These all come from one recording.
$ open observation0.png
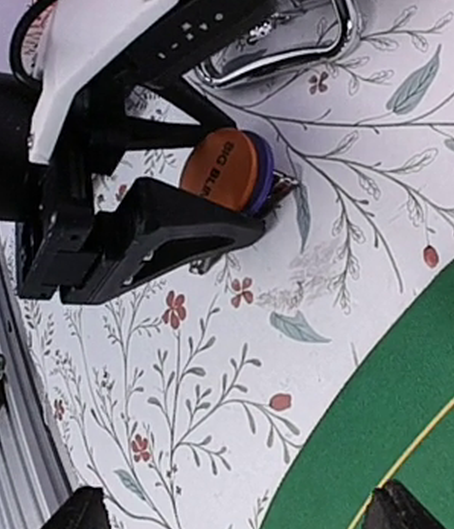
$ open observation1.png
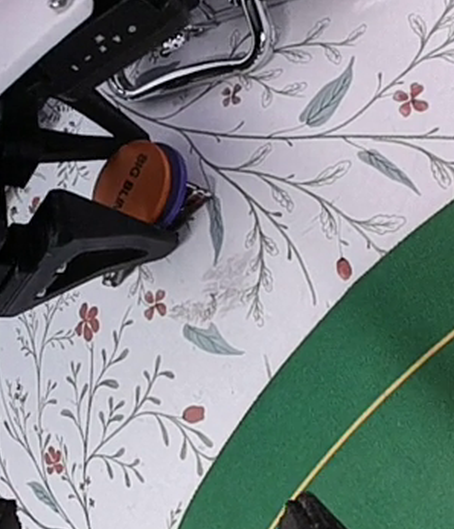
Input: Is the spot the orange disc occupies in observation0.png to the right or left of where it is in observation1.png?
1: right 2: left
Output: 1
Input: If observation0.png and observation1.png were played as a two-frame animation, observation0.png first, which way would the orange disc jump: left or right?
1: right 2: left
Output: 2
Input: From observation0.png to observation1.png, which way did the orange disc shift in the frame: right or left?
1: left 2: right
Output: 1
